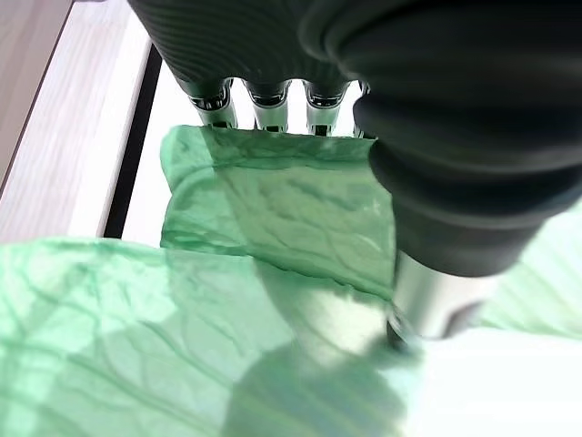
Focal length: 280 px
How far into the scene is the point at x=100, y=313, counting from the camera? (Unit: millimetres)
134

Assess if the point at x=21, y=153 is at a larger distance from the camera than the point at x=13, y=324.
yes

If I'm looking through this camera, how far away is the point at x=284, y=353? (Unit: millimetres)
123

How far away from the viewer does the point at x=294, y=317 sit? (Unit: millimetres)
128

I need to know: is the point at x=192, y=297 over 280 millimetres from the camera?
no

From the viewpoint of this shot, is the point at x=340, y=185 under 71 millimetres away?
no

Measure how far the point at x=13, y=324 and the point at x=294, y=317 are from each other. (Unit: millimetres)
132

